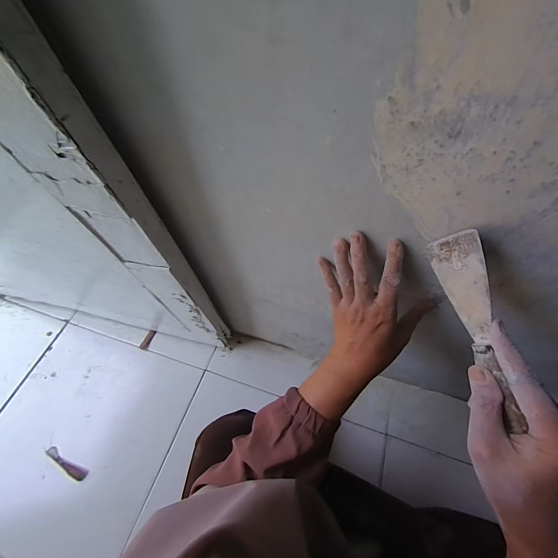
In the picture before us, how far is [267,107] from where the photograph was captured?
0.192 meters

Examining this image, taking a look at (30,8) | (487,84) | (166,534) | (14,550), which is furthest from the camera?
(14,550)

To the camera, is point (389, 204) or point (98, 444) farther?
point (98, 444)

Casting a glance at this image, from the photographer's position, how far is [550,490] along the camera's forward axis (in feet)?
0.572

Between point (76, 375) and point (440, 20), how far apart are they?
0.831 meters

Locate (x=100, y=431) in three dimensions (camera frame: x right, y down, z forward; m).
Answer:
(-0.381, 0.327, 0.590)

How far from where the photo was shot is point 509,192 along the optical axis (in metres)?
0.183

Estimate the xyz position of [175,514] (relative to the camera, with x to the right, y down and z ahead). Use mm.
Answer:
(-92, 209, 244)

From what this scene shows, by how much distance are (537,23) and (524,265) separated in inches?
6.80

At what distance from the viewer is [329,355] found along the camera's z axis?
1.065 ft

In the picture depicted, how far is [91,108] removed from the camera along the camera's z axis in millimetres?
214

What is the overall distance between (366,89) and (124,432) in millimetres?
721

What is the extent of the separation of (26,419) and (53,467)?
0.433 ft

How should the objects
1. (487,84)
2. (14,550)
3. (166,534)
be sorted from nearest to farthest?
1. (487,84)
2. (166,534)
3. (14,550)

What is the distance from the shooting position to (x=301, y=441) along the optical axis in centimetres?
30.2

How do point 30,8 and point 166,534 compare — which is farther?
point 166,534

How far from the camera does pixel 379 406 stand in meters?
0.570

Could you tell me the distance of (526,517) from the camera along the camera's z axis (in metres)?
0.186

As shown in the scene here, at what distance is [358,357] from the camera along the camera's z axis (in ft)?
0.990

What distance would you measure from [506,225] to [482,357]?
0.102 meters

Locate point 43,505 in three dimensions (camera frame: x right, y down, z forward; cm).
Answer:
(-45.2, 43.5, 52.9)

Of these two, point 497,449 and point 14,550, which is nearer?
point 497,449

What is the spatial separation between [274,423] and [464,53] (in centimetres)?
35.6
